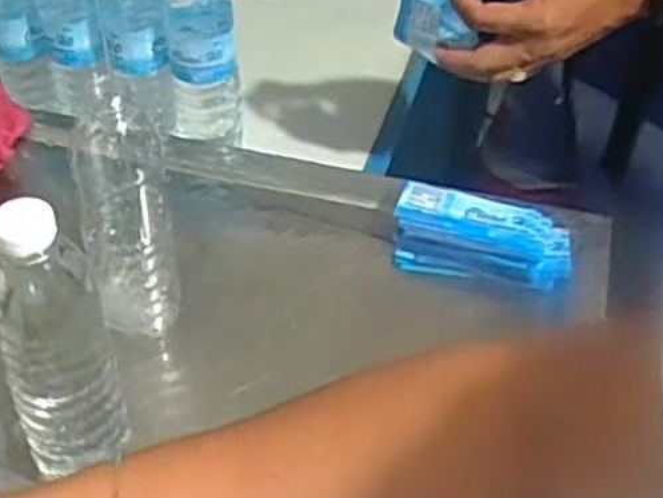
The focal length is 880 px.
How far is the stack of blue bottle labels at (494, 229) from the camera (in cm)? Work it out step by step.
Edge pixels: (397, 224), (571, 253)
Actual span ≈ 13.4 cm
Span in pixels = √((571 − 397)² + (253 − 224)²) = 176 px
Depth = focal length × actual span ÷ span in pixels = 880 × 13.4 ÷ 176 = 67.0 cm
